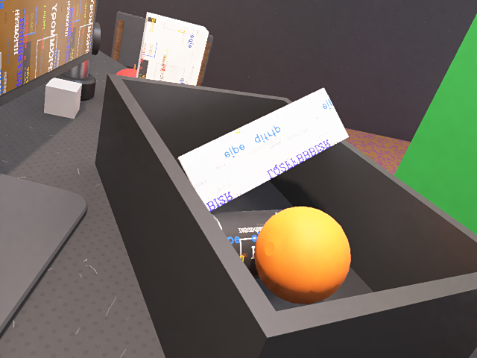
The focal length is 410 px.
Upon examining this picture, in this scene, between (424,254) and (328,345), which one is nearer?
(328,345)

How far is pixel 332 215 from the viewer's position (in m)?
0.506

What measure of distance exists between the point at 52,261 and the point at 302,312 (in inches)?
9.45

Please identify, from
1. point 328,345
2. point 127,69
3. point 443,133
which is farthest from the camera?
point 443,133

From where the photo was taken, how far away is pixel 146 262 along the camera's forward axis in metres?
0.350

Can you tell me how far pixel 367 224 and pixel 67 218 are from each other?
0.317 m

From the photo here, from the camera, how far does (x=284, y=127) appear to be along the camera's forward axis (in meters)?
0.402

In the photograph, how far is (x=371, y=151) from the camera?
3881 millimetres

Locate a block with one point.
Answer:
(62, 98)

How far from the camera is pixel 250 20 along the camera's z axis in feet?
11.765

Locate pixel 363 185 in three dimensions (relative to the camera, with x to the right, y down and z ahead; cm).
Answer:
(14.1, 0.7, 46.4)

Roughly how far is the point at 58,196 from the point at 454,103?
174.2cm

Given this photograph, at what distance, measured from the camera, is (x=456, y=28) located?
3997 millimetres

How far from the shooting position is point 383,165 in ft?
11.874

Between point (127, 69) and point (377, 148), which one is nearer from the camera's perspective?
point (127, 69)

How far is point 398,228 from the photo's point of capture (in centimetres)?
42.4

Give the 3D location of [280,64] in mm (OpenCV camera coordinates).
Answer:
(393, -1068, 3838)

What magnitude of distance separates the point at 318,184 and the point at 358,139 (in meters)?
3.758
